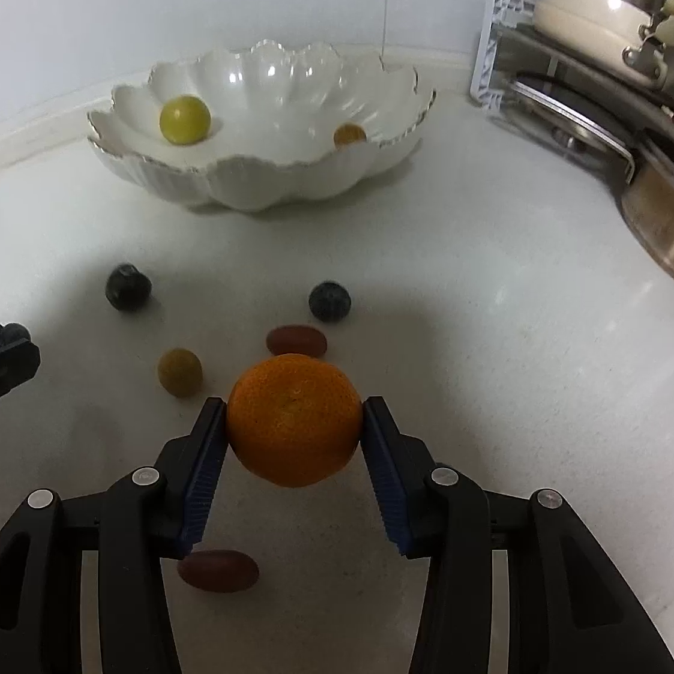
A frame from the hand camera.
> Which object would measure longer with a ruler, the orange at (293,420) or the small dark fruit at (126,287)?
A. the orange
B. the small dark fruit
A
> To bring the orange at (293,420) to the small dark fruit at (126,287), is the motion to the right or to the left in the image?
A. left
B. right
A
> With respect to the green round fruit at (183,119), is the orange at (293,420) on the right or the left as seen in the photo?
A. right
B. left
A
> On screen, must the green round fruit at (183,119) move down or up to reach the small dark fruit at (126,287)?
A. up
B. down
B
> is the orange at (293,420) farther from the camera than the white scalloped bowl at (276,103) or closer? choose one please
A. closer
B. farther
A
